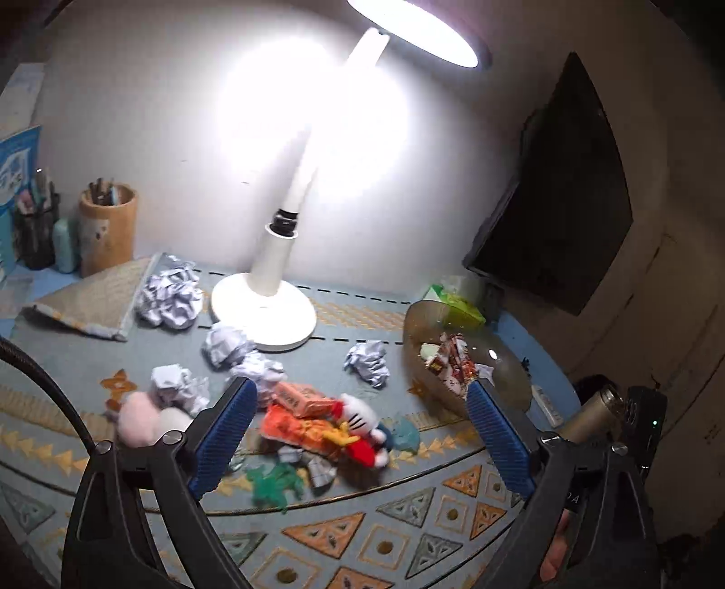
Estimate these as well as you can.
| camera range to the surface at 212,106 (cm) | 27 |
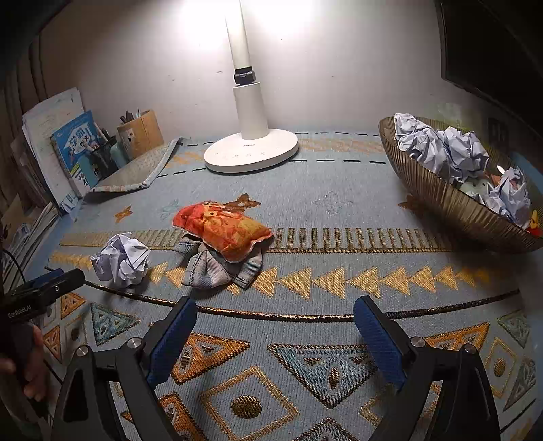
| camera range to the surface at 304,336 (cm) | 13 |
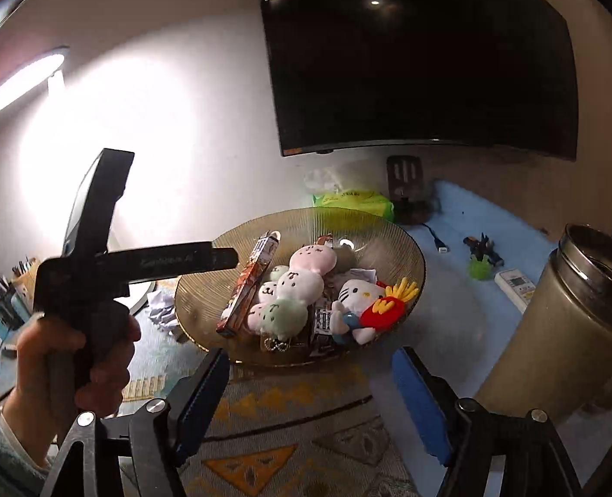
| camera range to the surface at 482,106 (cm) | 39 |
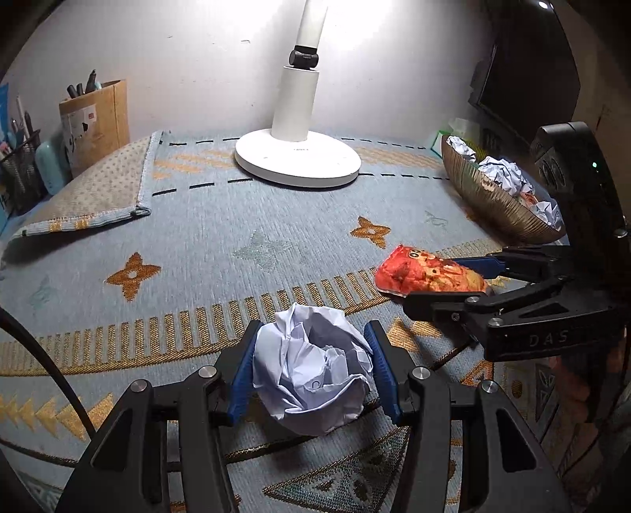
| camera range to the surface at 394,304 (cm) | 17 |
